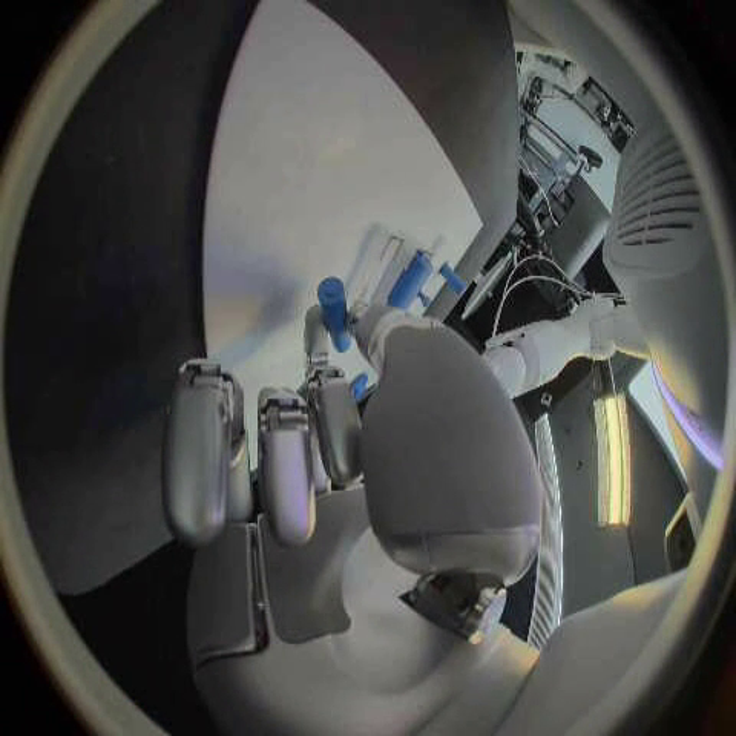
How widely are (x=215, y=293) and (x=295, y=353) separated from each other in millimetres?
93

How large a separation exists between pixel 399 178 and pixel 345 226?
4.7 centimetres

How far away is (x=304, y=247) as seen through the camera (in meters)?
0.11

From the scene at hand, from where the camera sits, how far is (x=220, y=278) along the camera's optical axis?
0.262ft

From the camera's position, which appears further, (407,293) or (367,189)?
(407,293)

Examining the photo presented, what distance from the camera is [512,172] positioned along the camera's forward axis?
9.29 inches

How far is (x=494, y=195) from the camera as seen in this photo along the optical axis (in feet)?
0.82

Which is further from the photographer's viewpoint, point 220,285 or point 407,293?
point 407,293

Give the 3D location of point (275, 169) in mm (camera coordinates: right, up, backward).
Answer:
(-37, 66, -66)

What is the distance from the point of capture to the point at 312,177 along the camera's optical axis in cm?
8.0

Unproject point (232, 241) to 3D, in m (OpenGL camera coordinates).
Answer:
(-0.058, 0.044, -0.074)

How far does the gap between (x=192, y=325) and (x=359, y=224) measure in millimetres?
112

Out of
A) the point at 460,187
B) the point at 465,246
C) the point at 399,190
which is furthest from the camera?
the point at 465,246

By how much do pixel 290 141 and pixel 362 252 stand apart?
0.09m

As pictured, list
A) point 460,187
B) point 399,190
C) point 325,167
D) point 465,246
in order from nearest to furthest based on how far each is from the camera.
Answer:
point 325,167 < point 399,190 < point 460,187 < point 465,246

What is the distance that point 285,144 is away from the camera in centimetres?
6.1

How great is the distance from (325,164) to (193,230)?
0.209 ft

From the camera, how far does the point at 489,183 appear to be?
8.25 inches

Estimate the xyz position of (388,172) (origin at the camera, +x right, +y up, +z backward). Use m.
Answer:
(0.016, 0.097, -0.107)

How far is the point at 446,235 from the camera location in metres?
0.23

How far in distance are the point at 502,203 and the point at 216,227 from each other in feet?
1.51

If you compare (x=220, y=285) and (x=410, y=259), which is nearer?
(x=220, y=285)

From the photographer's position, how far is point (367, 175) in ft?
0.33
